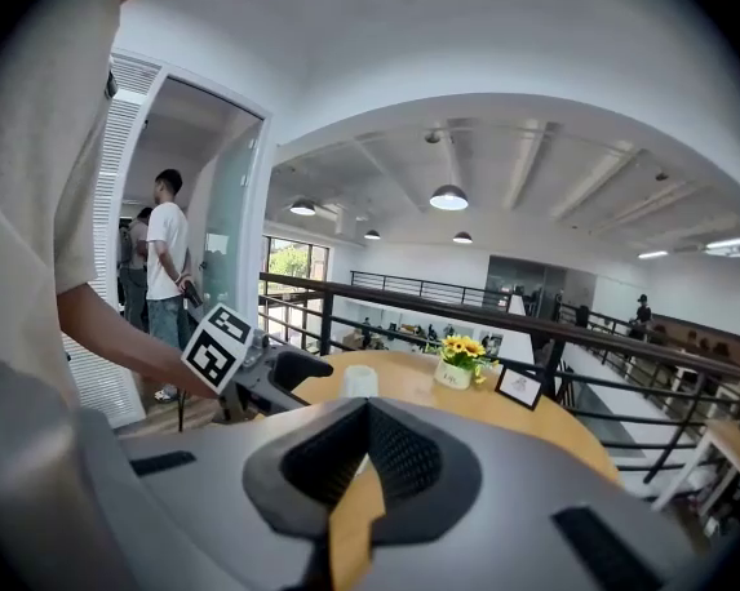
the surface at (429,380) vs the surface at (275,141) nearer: the surface at (429,380)
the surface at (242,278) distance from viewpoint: 50.8in
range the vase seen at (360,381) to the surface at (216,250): 71.2in
